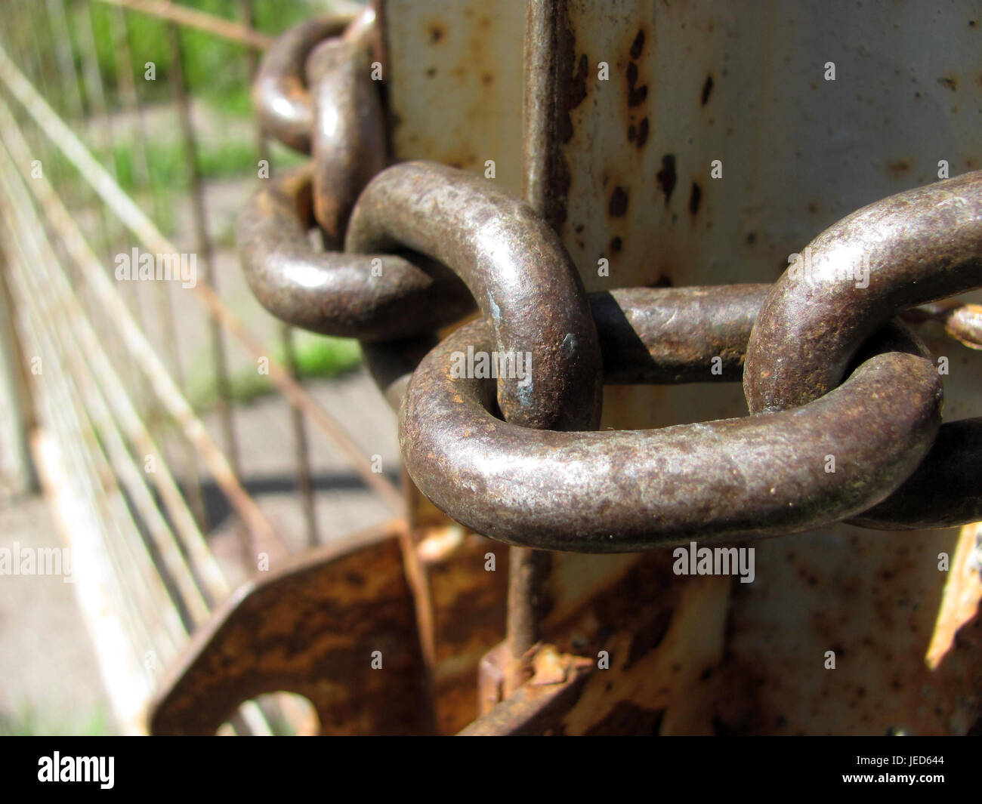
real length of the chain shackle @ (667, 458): 2.1 in
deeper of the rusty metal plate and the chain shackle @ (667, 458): The rusty metal plate
